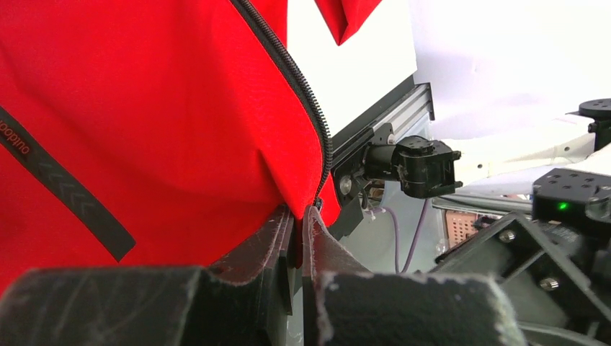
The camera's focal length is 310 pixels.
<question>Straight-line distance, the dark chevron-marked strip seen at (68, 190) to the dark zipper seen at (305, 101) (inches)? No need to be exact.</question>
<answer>Straight line: 7 inches.</answer>
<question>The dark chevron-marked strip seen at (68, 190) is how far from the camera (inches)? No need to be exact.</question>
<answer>I'd say 8 inches.</answer>
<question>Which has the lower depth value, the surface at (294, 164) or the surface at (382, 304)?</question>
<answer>The surface at (382, 304) is closest.</answer>
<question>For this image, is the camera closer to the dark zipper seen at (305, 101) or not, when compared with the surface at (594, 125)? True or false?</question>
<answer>true</answer>
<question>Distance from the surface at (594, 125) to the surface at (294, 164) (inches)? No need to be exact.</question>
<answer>It's about 19 inches.</answer>
